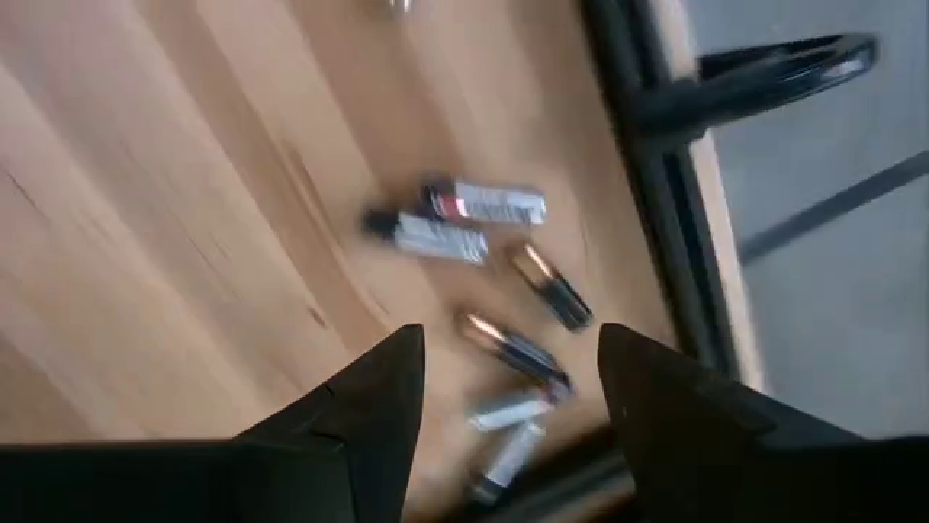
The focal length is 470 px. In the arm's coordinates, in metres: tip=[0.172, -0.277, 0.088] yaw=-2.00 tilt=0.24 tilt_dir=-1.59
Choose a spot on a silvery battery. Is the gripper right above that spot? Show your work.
Silvery battery: pixel (511, 459)
Spot straight below the gripper: (455, 256)
Gap right in the image ≈ 0.027 m
Gap up in the image ≈ -0.102 m
Image right, in the arm's axes = (cos(yaw), sin(yaw)) = (cos(-2.00), sin(-2.00)) = (-0.416, -0.909)
Image up, in the arm's axes = (-sin(yaw), cos(yaw)) = (0.909, -0.416)
Move = gap right * image right + gap up * image up = 0.027 * (-0.416, -0.909) + (-0.102) * (0.909, -0.416) = (-0.104, 0.018) m
Target = tip + move = (0.172, -0.277) + (-0.104, 0.018) = (0.068, -0.259) m
Distance to move = sqrt((-0.104)^2 + 0.018^2) = 0.106 m
Lined up (within 0.02 m)? 0.106 >= 0.02, so no
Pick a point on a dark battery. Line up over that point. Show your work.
Dark battery: pixel (566, 304)
Spot straight below the gripper: (455, 256)
Gap right in the image ≈ 0.049 m
Gap up in the image ≈ -0.025 m
Image right, in the arm's axes = (cos(yaw), sin(yaw)) = (cos(-2.00), sin(-2.00)) = (-0.416, -0.909)
Image up, in the arm's axes = (-sin(yaw), cos(yaw)) = (0.909, -0.416)
Move = gap right * image right + gap up * image up = 0.049 * (-0.416, -0.909) + (-0.025) * (0.909, -0.416) = (-0.043, -0.034) m
Target = tip + move = (0.172, -0.277) + (-0.043, -0.034) = (0.129, -0.311) m
Distance to move = sqrt((-0.043)^2 + (-0.034)^2) = 0.055 m
Lined up to begin with (within 0.02 m)? 0.055 >= 0.02, so no
